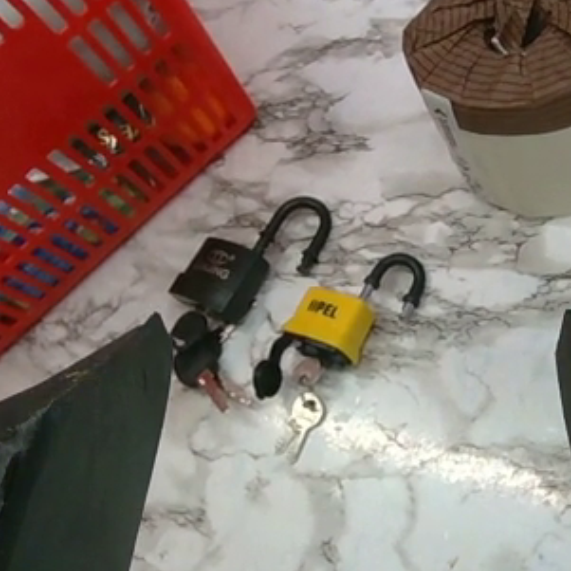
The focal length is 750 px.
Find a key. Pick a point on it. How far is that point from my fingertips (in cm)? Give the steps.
Where the fingertips would meet: at (361, 343), depth ≈ 14.9 cm
Key: at (308, 410), depth ≈ 44.3 cm
Forward = object depth - fingertip depth = 44.3 - 14.9 = 29.4 cm
Right of the fingertips ≈ -4.4 cm
Down from the fingertips ≈ 7.9 cm
Distance = sqrt(forward^2 + right^2 + down^2) = sqrt(29.4^2 + (-4.4)^2 + 7.9^2) = 30.8 cm
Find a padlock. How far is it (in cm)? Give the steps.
Position in the image: (331, 325)
Opposite edges: (319, 286), (355, 364)
Apparent span = sqrt((355 - 319)^2 + (364 - 286)^2) = 86 px
True span ≈ 5.2 cm
Distance from the camera = focal length * true span / apparent span = 750 * 5.2 / 86 = 45.3 cm
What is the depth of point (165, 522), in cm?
44.8
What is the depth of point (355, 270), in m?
0.48
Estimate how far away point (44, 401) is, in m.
0.10
